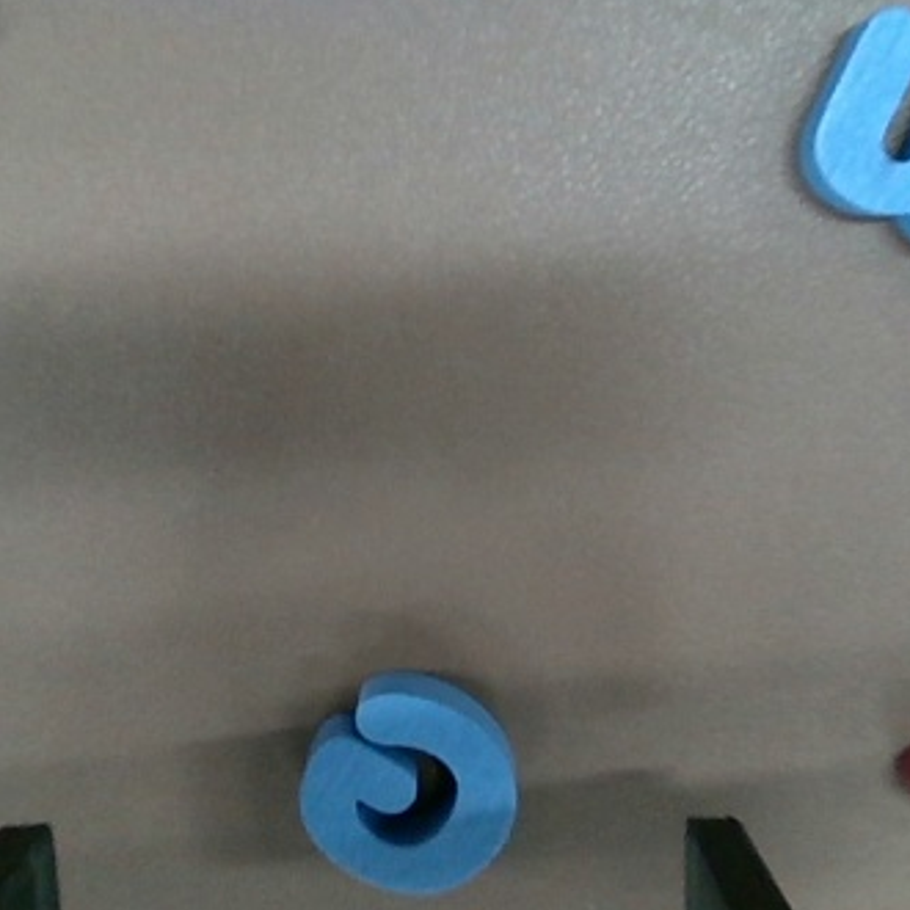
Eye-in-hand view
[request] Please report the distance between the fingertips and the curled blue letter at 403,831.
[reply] 0.5 centimetres
